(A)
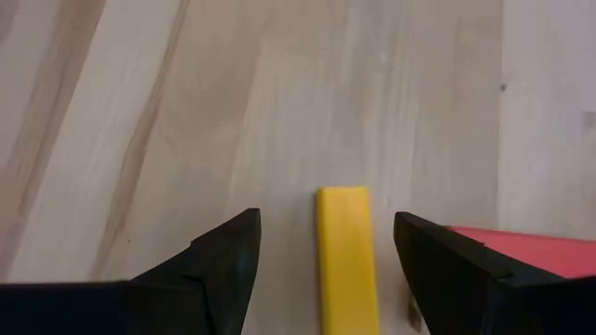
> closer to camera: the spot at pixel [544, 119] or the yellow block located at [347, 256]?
the yellow block located at [347, 256]
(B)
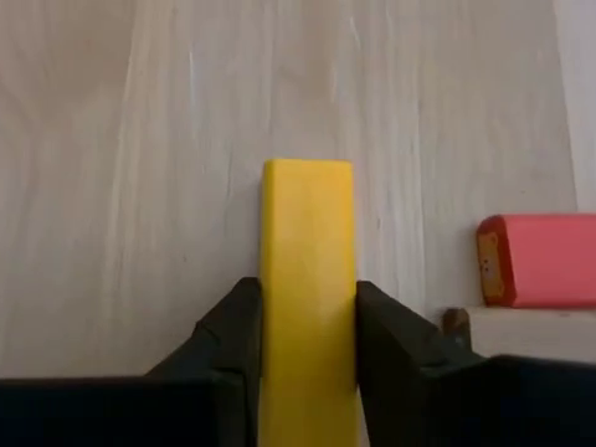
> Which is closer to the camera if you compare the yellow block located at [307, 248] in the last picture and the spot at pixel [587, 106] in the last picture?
the yellow block located at [307, 248] in the last picture
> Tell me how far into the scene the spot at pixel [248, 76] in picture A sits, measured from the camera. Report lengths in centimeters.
16.7 cm
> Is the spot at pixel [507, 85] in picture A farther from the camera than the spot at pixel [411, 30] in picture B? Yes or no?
yes
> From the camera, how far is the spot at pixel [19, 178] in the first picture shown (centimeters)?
15.0 cm
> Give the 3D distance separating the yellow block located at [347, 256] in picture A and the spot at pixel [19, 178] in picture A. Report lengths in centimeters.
16.6 cm
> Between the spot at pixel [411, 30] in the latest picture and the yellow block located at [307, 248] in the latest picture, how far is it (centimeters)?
7.6 cm
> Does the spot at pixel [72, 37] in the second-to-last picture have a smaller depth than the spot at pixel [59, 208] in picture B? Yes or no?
no
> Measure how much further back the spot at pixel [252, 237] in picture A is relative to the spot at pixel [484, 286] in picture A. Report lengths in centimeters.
2.5 cm
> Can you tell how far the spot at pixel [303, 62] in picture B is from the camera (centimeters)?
11.7 cm
